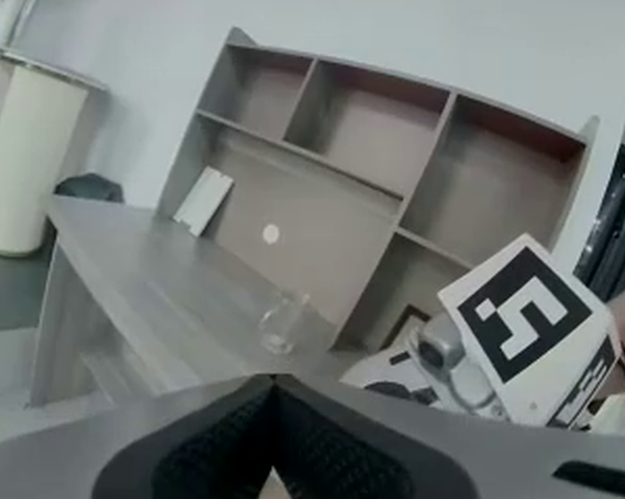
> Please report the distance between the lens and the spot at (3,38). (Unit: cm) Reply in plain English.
The spot at (3,38) is at a depth of 272.2 centimetres.
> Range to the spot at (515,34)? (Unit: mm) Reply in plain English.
The camera sees the spot at (515,34) at a depth of 578 millimetres.
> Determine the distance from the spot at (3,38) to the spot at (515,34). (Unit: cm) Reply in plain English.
A string stretched from the spot at (3,38) to the spot at (515,34) would measure 608.7 centimetres.
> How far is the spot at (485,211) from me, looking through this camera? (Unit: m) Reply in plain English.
In camera coordinates, the spot at (485,211) has a depth of 0.641 metres.
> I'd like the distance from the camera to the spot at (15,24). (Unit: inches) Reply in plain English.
In camera coordinates, the spot at (15,24) has a depth of 99.6 inches.
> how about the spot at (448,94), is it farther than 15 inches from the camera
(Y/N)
Y
